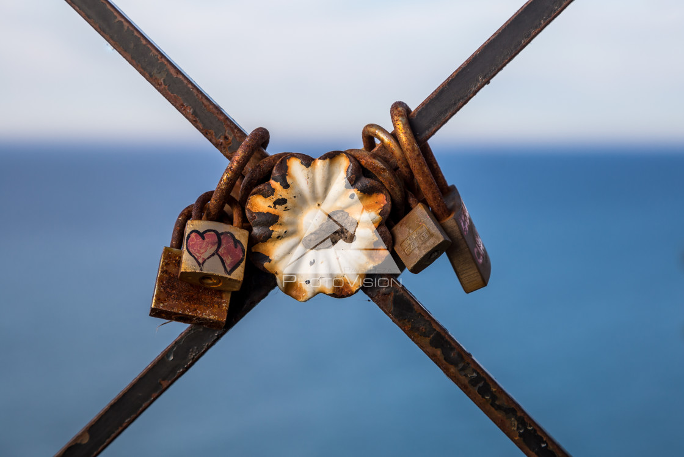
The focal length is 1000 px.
The padlock shackle at 417,160 and the padlock with red hearts at 217,235 are 9 cm apart.
The vector from the point at 304,185 to the brass padlock at 445,211 has a length of 6 cm.
The brass padlock at 445,211 is at a depth of 43 cm.
Seen from the camera, the padlock shackle at 417,160 lies at a depth of 42 cm.
The range from the camera to the padlock with red hearts at 217,235 is 42 cm.
